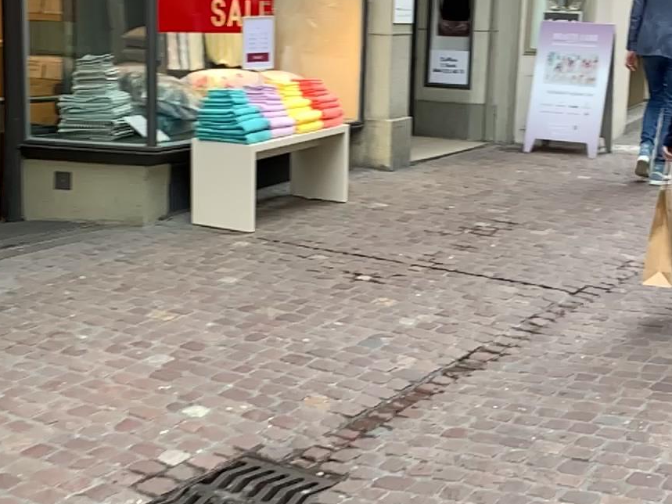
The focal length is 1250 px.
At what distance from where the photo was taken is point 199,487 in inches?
146

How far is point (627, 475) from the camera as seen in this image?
3.65 meters

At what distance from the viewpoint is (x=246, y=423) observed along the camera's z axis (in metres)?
4.20

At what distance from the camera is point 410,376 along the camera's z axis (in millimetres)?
4660
